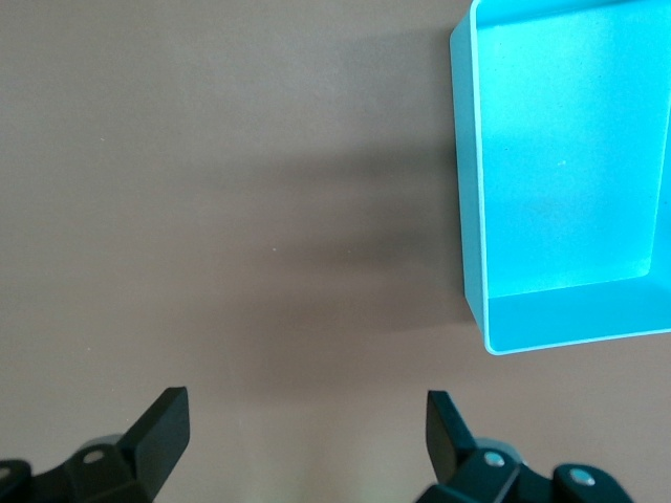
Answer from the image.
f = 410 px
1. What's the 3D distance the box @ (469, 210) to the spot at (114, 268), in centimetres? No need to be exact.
I'd say 41 cm.
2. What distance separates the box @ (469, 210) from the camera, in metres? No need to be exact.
It's about 0.41 m away.
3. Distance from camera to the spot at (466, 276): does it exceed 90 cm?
No.
